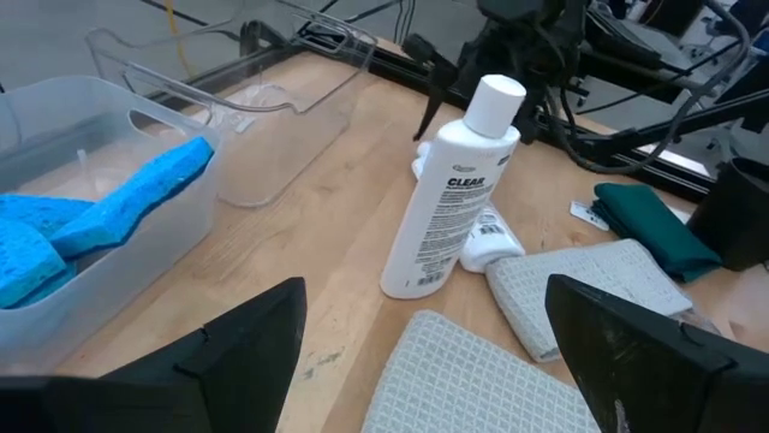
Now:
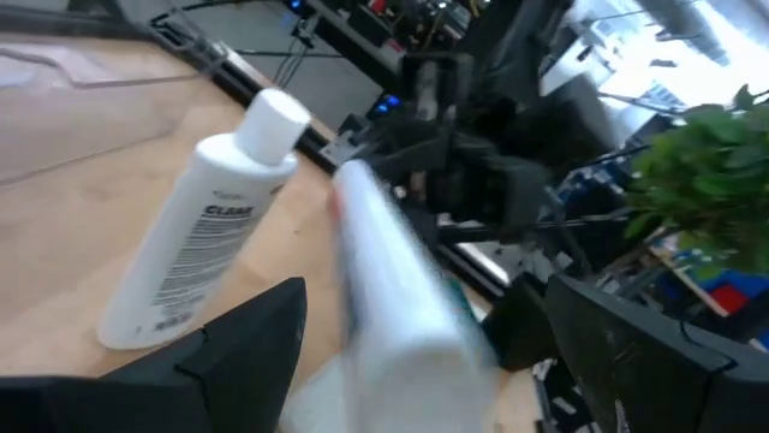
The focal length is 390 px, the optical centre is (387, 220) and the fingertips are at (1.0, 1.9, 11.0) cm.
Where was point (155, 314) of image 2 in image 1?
[418, 271]
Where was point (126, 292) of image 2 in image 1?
[394, 258]
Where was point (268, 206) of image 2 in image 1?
[497, 175]
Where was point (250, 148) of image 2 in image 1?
[480, 127]
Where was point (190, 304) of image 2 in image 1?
[441, 265]
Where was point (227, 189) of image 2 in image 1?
[464, 163]
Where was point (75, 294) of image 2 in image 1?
[346, 266]
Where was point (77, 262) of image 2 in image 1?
[341, 243]
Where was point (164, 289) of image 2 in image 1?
[422, 250]
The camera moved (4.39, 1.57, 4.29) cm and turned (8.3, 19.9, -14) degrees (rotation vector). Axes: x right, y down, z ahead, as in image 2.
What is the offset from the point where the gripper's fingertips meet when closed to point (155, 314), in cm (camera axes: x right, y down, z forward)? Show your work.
Same point in image 1: (418, 271)
Lens distortion: small
With the camera's turn undone = (418, 271) rotated by (-8.3, -19.9, 14) degrees = (258, 322)
Shift in x = 258 − 155 = 103 px
Pixels from centre = 258 − 387 = -129 px
Depth = (focal length × move right − pixels from centre × move ahead) ÷ shift = (390 × 4.39 − (-129) × 4.29) ÷ 103 = (1712.1 − (-553.41)) ÷ 103 = 2265.51 ÷ 103 = 22.0 cm
Right of the camera ≈ -13.3 cm
Down from the camera ≈ 5.3 cm
From the fingertips = (right, down, depth) − fingertips = (-13.3, 5.3, 22.0) − (1.0, 1.9, 11.0) = (-14.3, 3.4, 11.0) cm
Between the fingers? no
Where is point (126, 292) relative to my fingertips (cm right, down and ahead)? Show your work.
Same point in image 1: (394, 258)
Lens distortion: small
With the camera's turn undone = (394, 258) rotated by (-8.3, -19.9, 14) degrees = (235, 303)
Shift in x = 235 − 126 = 109 px
Pixels from centre = 235 − 387 = -152 px
Depth = (focal length × move right − pixels from centre × move ahead) ÷ shift = (390 × 4.39 − (-152) × 4.29) ÷ 109 = (1712.1 − (-652.08)) ÷ 109 = 2364.18 ÷ 109 = 21.7 cm
Right of the camera ≈ -14.7 cm
Down from the camera ≈ 4.1 cm
From the fingertips = (right, down, depth) − fingertips = (-14.7, 4.1, 21.7) − (1.0, 1.9, 11.0) = (-15.7, 2.2, 10.7) cm
Between the fingers? no
